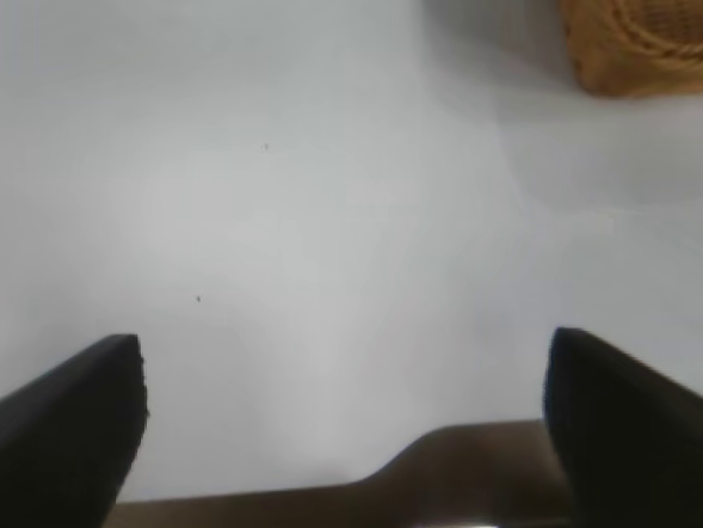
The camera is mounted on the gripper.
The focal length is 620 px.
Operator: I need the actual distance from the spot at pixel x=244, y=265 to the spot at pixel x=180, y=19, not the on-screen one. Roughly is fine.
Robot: 160 mm
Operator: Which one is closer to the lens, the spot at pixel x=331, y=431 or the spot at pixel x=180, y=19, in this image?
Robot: the spot at pixel x=331, y=431
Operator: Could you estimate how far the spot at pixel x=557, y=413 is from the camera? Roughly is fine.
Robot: 121 mm
